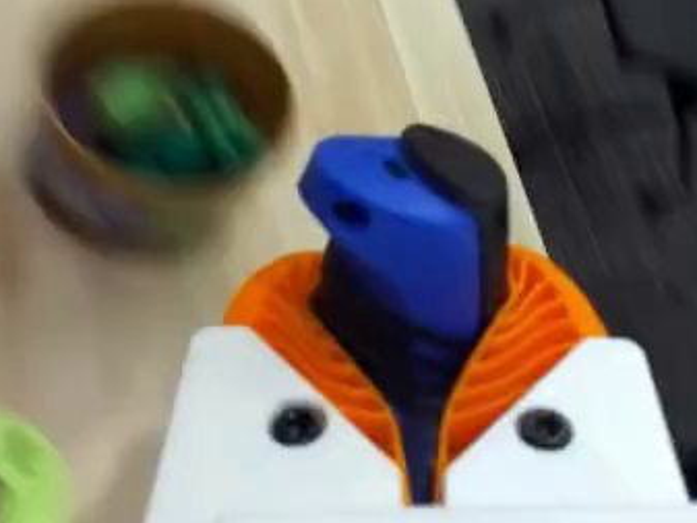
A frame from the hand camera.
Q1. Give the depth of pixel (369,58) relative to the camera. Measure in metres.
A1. It's roughly 0.623 m from the lens.

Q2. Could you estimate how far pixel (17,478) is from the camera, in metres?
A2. 0.379 m or so.

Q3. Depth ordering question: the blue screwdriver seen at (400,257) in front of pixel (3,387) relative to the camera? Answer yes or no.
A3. yes

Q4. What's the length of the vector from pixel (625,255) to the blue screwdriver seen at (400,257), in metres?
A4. Roughly 1.913 m in a straight line.

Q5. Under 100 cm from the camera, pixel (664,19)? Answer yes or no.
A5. no

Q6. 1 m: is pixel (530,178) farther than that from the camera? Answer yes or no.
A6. yes

